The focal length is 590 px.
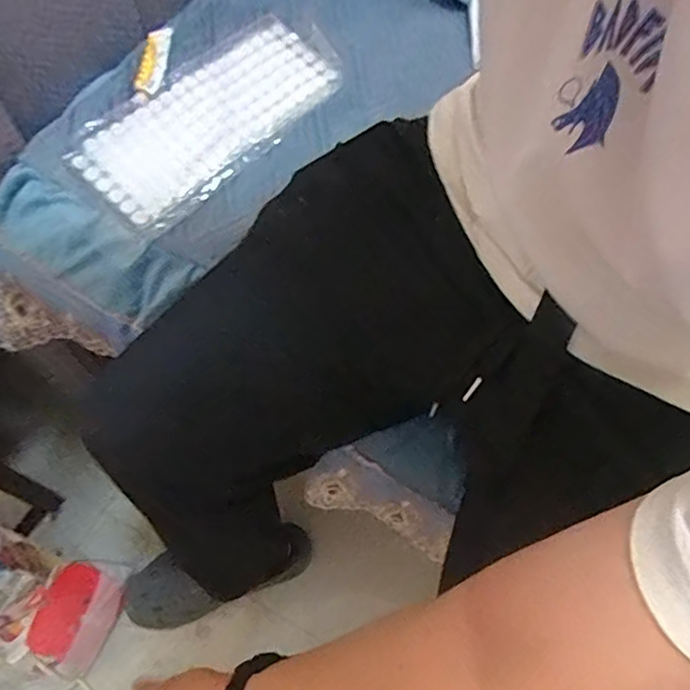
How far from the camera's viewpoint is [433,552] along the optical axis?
0.630 m

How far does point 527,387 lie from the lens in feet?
1.681

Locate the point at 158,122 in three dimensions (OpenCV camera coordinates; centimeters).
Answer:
(-18.7, -21.8, 65.2)

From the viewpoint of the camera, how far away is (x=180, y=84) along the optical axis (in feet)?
2.210

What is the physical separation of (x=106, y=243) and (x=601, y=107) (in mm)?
499

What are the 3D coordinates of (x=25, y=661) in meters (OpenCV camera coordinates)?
(-0.404, 0.404, 0.720)

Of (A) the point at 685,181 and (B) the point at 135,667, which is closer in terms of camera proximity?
(A) the point at 685,181

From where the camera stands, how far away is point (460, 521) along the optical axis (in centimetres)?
49.4

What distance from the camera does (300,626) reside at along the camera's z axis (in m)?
0.838

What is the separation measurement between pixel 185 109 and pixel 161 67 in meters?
0.067

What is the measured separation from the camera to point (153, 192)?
62.1 cm

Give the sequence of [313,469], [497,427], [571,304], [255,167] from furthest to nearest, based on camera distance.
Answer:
[255,167] → [313,469] → [497,427] → [571,304]

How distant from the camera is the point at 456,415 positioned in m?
0.529

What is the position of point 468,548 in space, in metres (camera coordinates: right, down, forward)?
(0.107, 0.176, 0.479)

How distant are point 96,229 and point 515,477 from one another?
1.526ft

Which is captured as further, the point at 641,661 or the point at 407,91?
the point at 407,91

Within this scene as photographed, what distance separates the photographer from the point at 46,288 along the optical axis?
0.616m

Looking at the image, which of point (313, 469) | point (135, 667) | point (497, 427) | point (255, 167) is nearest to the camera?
point (497, 427)

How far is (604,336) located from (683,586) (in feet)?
0.729

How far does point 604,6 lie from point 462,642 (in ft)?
0.888

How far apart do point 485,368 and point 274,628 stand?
56.4 centimetres

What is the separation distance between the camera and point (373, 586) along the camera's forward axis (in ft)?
2.766

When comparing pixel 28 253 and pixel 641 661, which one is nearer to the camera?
pixel 641 661
